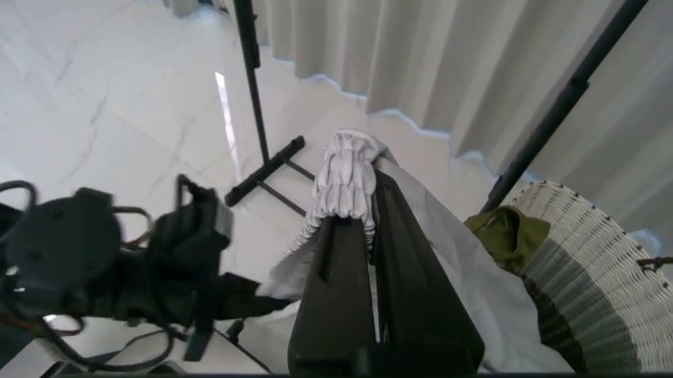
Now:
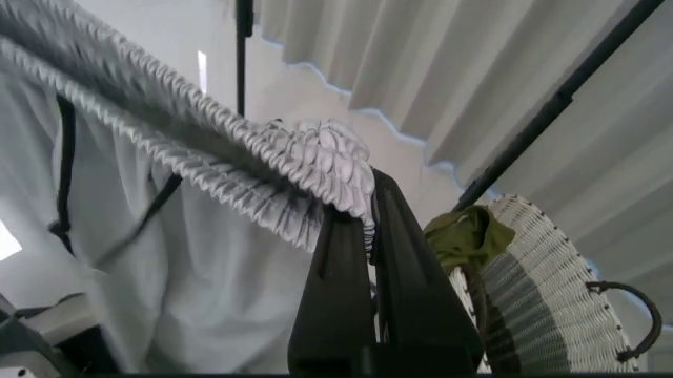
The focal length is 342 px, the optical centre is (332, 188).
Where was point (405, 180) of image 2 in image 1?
[432, 174]
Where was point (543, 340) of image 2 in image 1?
[602, 324]
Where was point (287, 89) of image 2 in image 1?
[304, 105]
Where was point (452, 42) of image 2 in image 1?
[460, 31]
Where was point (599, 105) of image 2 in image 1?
[628, 68]
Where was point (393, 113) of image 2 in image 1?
[412, 112]
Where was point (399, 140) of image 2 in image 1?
[422, 135]
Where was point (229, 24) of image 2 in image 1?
[240, 52]
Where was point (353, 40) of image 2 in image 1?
[361, 46]
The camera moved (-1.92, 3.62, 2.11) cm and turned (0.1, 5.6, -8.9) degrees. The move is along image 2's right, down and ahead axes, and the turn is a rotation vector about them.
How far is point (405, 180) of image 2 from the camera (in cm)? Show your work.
In image 1: (432, 174)
Lens distortion: small
Without the rotation = (432, 174) rotated by (-0.1, -5.6, 8.9) degrees = (398, 188)
Shift in y = 188 - 180 = 8 px, too small to triangulate
Estimated depth ≈ 135.3 cm
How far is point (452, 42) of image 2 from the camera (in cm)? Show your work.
In image 1: (460, 31)
Lens distortion: small
Without the rotation = (460, 31) rotated by (-0.1, -5.6, 8.9) degrees = (445, 55)
Shift in y = 55 - 42 = 13 px
Pixels from centre = 55 - 188 = -133 px
Depth = (focal length * move down - pixels from centre * move ahead) / shift = (342 * 3.62 - (-133) * 2.11) / 13 = (1238.04 - (-280.63)) / 13 = 1518.67 / 13 = 116.8 cm
